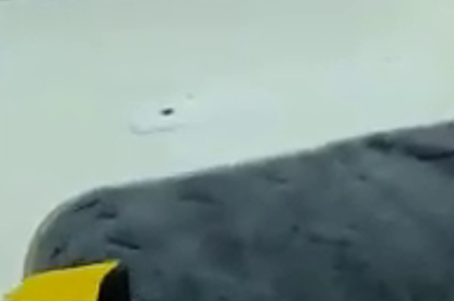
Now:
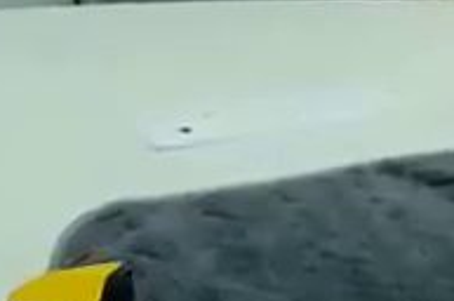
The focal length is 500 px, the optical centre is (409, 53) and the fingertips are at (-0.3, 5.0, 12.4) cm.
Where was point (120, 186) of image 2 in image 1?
[103, 172]
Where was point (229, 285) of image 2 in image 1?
[212, 276]
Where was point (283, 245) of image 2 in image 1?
[268, 230]
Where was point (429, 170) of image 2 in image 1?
[421, 144]
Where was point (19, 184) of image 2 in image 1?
[1, 176]
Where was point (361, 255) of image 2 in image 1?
[349, 238]
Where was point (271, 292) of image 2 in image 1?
[255, 282]
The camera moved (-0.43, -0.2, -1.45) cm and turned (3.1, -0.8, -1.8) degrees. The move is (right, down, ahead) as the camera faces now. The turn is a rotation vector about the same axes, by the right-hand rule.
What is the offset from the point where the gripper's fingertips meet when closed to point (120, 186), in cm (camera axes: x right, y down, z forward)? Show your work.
Match in image 1: (103, 172)
Lens distortion: too large to triangulate
Depth ≈ 25.2 cm
Right of the camera ≈ -17.1 cm
Down from the camera ≈ 7.8 cm
Offset = (right, down, depth) - fingertips = (-17.1, 7.8, 25.2) - (-0.3, 5.0, 12.4) = (-16.8, 2.8, 12.8) cm
Between the fingers? no
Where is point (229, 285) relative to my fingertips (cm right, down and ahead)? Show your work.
Match in image 1: (212, 276)
Lens distortion: too large to triangulate
Depth ≈ 18.3 cm
Right of the camera ≈ -7.5 cm
Down from the camera ≈ 9.7 cm
Offset = (right, down, depth) - fingertips = (-7.5, 9.7, 18.3) - (-0.3, 5.0, 12.4) = (-7.2, 4.7, 5.9) cm
Between the fingers? no
